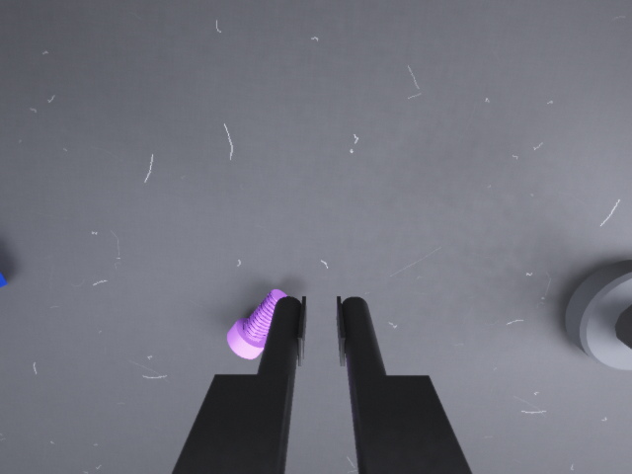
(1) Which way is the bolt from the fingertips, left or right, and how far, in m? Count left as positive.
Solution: +0.052
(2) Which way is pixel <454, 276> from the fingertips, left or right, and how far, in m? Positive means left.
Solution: -0.107
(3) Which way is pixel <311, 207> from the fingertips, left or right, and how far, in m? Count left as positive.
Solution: +0.008
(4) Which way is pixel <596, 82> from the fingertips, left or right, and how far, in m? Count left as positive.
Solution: -0.185
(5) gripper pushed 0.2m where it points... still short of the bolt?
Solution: No.
